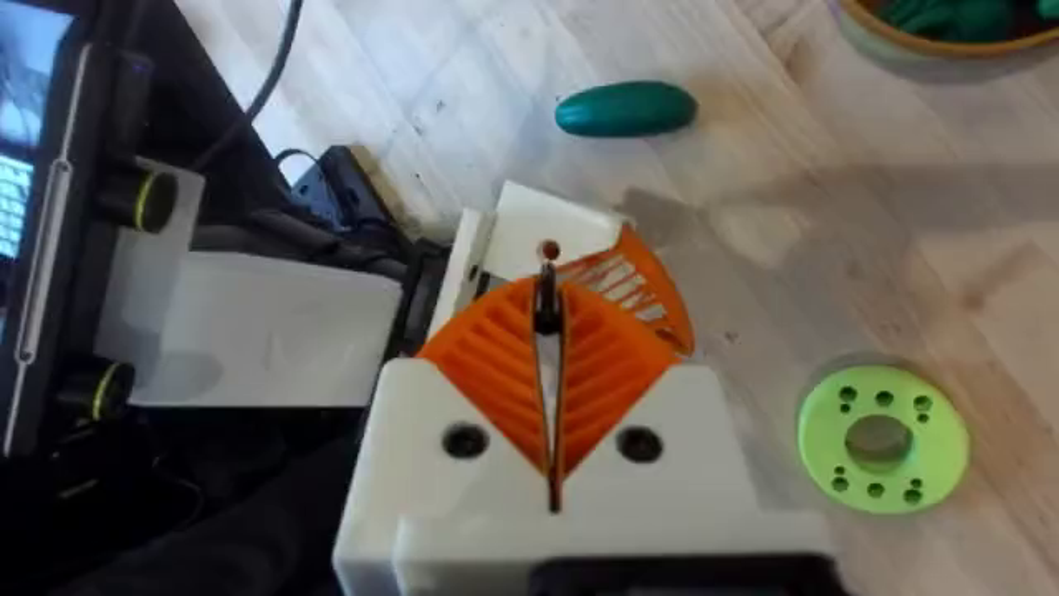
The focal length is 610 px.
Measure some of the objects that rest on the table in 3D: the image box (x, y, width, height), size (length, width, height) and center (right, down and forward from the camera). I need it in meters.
1. lime green round disc: [798, 366, 172, 147], [0.089, 0.086, 0.020], [0.211, 0.083, 0.366] m
2. green oval object: [556, 81, 141, 56], [0.085, 0.031, 0.031], [0.063, -0.121, 0.391] m

